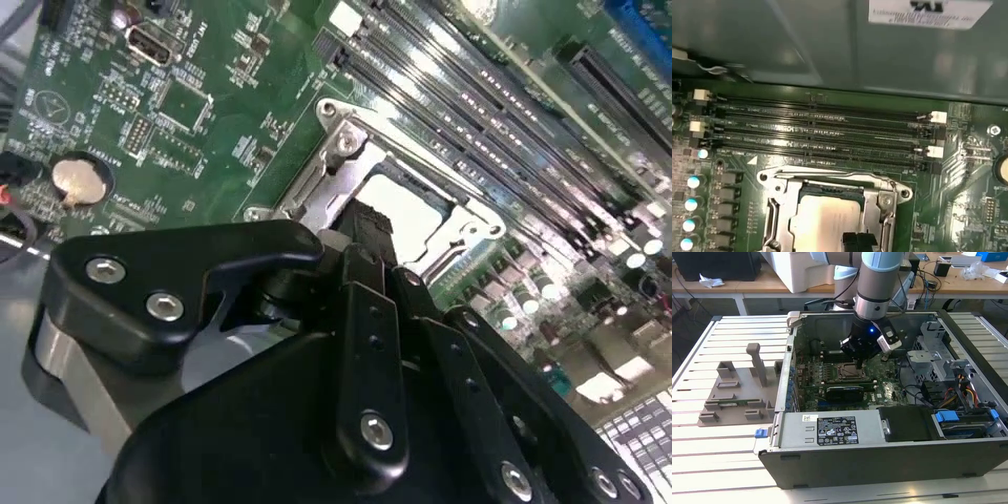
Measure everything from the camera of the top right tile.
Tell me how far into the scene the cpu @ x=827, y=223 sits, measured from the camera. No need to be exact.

0.18 m.

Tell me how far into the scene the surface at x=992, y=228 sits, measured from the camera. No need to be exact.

0.18 m.

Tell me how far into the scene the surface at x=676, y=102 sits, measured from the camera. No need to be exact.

0.20 m.

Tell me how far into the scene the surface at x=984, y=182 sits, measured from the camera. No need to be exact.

0.18 m.

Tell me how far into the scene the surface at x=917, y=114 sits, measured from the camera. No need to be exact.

0.18 m.

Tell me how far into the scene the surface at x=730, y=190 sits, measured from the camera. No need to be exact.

0.19 m.

